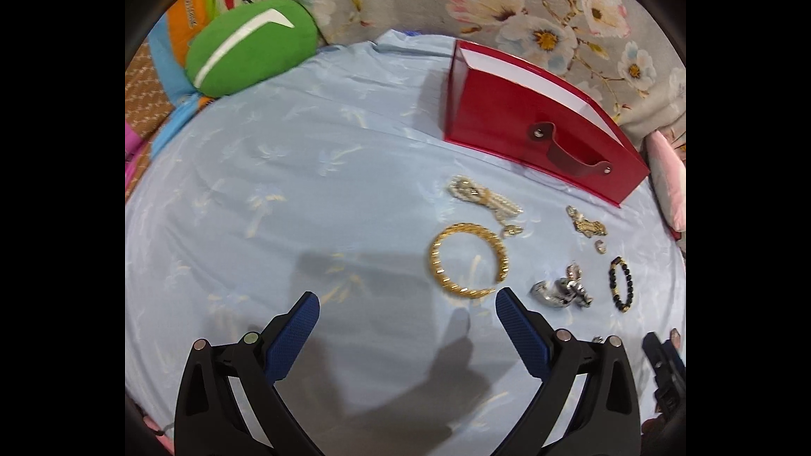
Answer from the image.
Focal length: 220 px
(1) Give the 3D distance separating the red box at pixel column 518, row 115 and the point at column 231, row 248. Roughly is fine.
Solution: 12 inches.
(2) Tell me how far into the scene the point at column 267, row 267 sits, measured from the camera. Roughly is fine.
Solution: 5 inches.
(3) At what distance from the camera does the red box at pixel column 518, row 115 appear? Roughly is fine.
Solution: 7 inches.
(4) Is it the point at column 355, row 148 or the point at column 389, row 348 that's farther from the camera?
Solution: The point at column 355, row 148.
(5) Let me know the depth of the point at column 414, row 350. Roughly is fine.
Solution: 5 inches.
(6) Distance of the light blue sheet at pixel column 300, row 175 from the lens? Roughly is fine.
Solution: 7 inches.
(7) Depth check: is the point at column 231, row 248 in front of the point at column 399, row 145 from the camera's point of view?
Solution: Yes.
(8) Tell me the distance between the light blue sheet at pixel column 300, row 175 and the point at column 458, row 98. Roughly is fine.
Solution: 7 inches.
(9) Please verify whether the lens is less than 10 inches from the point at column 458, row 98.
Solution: Yes.
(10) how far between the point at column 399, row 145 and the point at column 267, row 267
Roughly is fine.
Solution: 7 inches.
